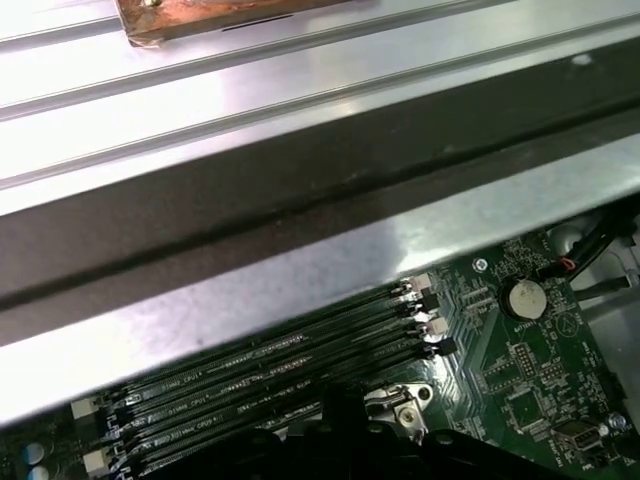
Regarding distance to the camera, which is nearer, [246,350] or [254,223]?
[254,223]

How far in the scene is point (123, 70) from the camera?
22.3 cm

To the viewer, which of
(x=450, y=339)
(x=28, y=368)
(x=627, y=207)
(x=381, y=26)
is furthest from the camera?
(x=381, y=26)

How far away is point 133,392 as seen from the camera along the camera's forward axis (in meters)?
0.171

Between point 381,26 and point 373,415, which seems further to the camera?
point 381,26

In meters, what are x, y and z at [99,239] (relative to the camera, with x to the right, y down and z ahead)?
(-0.021, -0.001, 0.037)

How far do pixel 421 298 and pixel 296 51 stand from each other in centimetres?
16.4

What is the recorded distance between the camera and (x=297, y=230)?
0.041 metres

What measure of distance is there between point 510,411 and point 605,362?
0.071 meters

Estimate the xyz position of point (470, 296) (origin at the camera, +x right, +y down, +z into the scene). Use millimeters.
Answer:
(77, 26, 200)

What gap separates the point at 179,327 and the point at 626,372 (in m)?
0.263

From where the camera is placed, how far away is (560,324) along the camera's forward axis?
203 mm

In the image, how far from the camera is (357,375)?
184mm

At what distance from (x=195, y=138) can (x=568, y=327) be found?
0.223m

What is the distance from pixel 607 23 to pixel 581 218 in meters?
0.144

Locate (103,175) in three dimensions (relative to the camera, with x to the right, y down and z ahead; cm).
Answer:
(-11.4, -3.7, 20.9)

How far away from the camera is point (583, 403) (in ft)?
0.643

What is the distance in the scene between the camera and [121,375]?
3.7 centimetres

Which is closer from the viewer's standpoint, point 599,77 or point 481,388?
point 599,77

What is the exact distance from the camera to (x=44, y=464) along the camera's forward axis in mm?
159

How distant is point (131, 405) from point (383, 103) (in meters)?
0.206

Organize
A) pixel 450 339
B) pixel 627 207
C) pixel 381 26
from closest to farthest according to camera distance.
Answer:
1. pixel 450 339
2. pixel 627 207
3. pixel 381 26

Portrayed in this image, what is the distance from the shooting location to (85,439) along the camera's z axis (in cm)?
15.3
